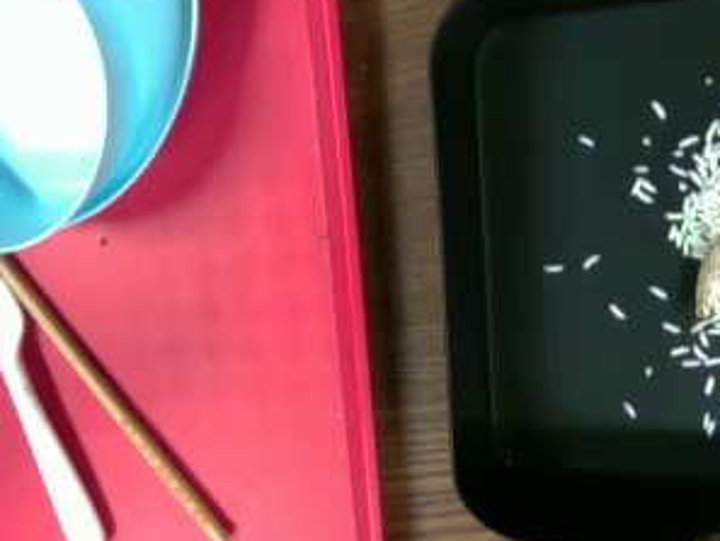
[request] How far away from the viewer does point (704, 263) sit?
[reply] In camera coordinates, point (704, 263) has a depth of 27.2cm.
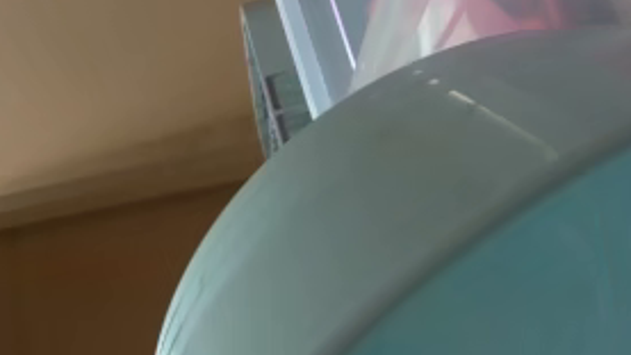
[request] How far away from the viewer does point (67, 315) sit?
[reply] In camera coordinates, point (67, 315) has a depth of 119.4cm.
